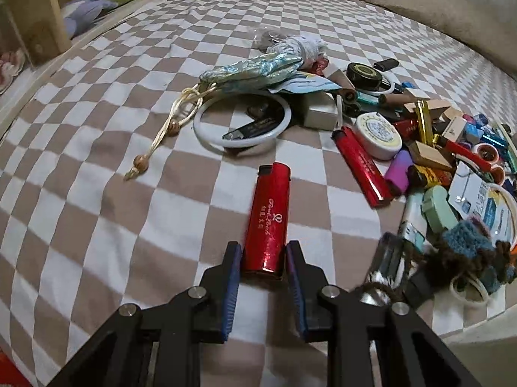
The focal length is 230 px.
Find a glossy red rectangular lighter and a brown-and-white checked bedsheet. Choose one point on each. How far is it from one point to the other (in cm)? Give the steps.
Glossy red rectangular lighter: pixel (268, 219), depth ≈ 12.8 cm
Brown-and-white checked bedsheet: pixel (75, 195), depth ≈ 13.5 cm
Difference in the image plane ≈ 14.7 cm
Depth difference = 13.5 - 12.8 = 0.7 cm
Straight-line distance = √(difference in the image plane² + depth difference²) = √(14.7² + 0.7²) = 14.7 cm
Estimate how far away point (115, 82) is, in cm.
21.5
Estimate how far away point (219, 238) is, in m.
0.133
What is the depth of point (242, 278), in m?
0.120
